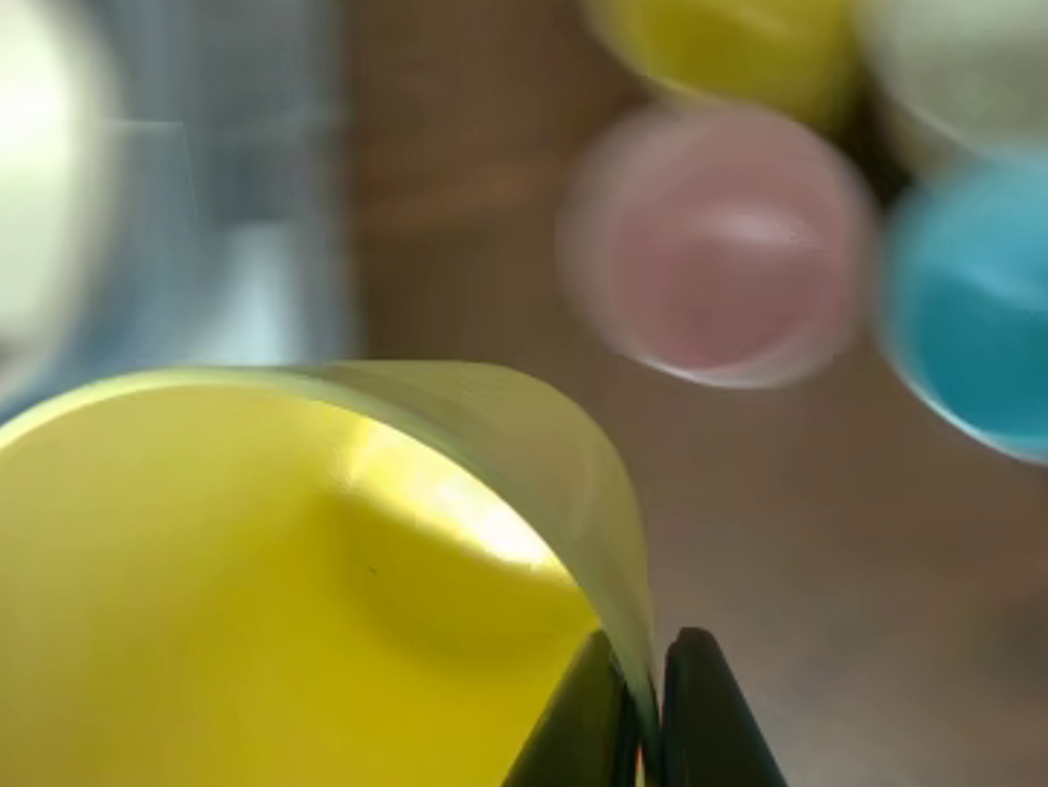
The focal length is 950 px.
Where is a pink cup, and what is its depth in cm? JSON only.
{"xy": [721, 207], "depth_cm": 25.5}
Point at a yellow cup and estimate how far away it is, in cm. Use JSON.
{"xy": [251, 585], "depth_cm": 14.4}
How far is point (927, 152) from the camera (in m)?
0.259
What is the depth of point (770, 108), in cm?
26.6
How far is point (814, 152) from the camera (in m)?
0.251
